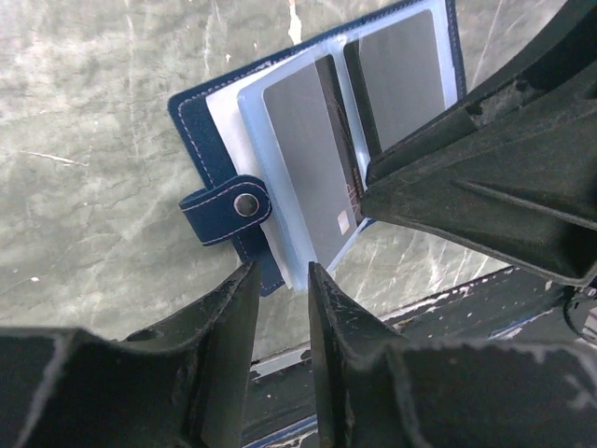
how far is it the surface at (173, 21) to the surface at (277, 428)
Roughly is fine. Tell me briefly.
Straight line: 235mm.
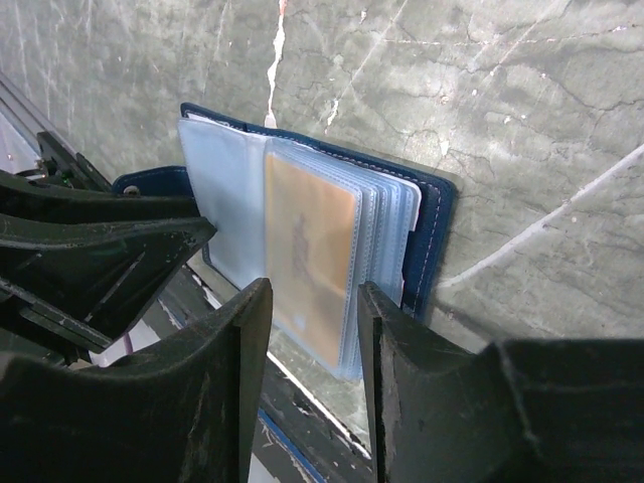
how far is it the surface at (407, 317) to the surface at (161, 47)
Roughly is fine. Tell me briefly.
Straight line: 209mm.
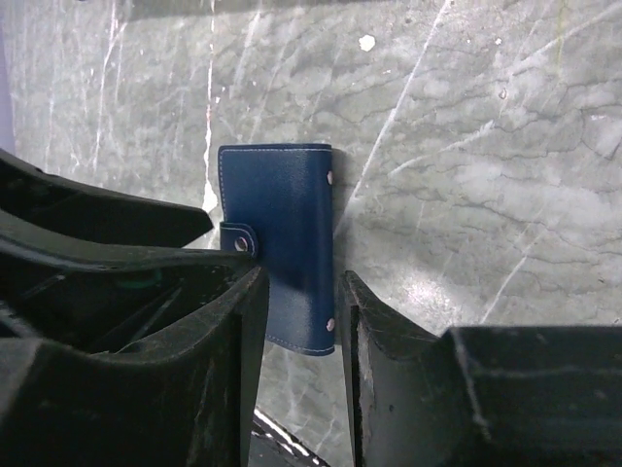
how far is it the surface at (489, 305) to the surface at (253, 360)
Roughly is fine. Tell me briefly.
Straight line: 91mm.
